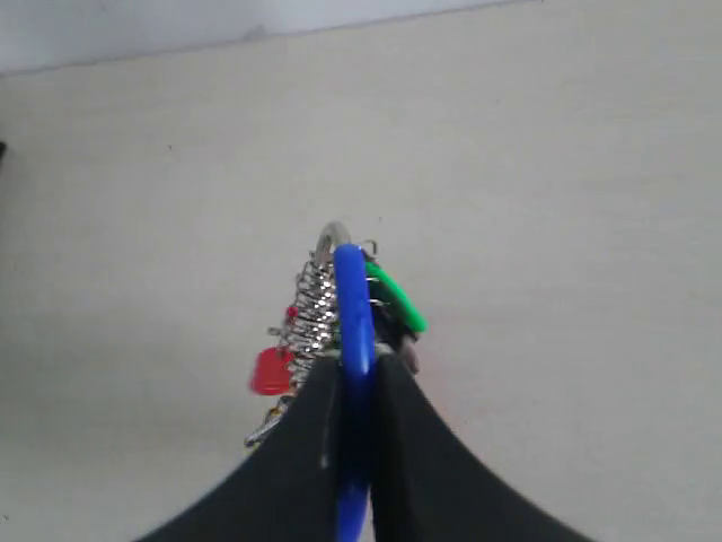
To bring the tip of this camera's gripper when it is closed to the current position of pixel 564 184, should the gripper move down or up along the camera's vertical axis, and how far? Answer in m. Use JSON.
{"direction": "up", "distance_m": 0.069}

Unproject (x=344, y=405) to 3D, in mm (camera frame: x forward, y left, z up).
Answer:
(97, 3, -27)

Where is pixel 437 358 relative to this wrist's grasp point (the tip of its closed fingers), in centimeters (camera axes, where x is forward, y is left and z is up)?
(18.2, -4.3, -2.8)

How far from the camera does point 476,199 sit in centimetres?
33.9

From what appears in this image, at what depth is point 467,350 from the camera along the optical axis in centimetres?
30.0

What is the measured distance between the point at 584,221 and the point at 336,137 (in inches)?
6.70

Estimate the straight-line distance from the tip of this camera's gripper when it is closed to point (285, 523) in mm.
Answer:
59

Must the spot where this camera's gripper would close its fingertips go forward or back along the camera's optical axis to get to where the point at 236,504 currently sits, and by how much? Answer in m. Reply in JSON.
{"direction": "back", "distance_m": 0.054}

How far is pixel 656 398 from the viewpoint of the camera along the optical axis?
270mm

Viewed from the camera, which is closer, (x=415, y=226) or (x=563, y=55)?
(x=415, y=226)

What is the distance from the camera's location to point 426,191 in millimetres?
349

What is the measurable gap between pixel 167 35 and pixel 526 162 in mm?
302

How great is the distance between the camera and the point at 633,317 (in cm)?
28.9

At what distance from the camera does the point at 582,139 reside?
34.1cm

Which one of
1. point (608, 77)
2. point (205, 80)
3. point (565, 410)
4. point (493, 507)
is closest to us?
point (493, 507)

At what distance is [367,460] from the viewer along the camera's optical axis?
0.10 metres

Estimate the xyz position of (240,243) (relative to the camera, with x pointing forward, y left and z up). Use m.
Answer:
(0.363, 0.077, 0.003)

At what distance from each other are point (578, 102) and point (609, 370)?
0.17 meters

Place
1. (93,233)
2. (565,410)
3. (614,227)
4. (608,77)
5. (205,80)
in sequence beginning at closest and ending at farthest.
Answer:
1. (565,410)
2. (614,227)
3. (608,77)
4. (93,233)
5. (205,80)

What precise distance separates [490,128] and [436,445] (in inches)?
12.07

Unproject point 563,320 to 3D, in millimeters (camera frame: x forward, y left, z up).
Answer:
(296, -108, -38)

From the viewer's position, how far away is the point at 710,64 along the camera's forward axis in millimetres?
344

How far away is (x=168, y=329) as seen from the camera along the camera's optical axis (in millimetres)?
347

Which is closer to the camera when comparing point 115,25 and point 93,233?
point 93,233

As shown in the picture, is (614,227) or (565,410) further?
(614,227)

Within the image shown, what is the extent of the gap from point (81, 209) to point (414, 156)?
0.24 metres
